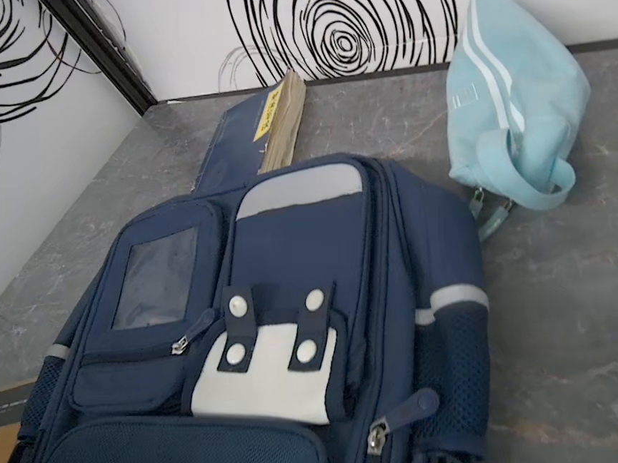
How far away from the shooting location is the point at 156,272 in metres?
0.42

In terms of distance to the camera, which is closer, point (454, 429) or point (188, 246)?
point (454, 429)

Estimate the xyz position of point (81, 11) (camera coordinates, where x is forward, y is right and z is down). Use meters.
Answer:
(0.798, -0.353, -0.320)

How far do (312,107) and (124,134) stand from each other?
439 millimetres

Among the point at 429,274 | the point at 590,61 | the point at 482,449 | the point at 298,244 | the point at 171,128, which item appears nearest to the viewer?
the point at 482,449

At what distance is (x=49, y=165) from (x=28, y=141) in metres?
0.04

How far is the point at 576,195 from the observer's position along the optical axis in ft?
1.10

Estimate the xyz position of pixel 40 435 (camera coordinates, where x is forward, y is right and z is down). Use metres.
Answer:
(0.376, -0.203, 0.147)

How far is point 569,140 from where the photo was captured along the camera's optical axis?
0.31m

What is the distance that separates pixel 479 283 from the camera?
0.27 m

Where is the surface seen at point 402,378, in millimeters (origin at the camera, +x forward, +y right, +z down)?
(261, 53, 78)

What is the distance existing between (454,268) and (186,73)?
2.176 feet

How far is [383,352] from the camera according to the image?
280 millimetres

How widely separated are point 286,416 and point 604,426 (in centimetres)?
17.7

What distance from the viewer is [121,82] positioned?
85.5cm

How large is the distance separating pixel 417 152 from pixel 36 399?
1.246ft

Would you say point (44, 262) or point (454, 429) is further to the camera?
point (44, 262)

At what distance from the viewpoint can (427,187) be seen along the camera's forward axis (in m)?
0.33

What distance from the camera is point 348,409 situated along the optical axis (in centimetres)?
26.8

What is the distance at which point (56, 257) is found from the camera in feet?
2.20

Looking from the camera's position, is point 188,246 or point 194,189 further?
point 194,189

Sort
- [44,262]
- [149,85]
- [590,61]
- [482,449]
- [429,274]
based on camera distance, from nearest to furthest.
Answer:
[482,449] < [429,274] < [590,61] < [44,262] < [149,85]

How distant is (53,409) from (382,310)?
0.901ft
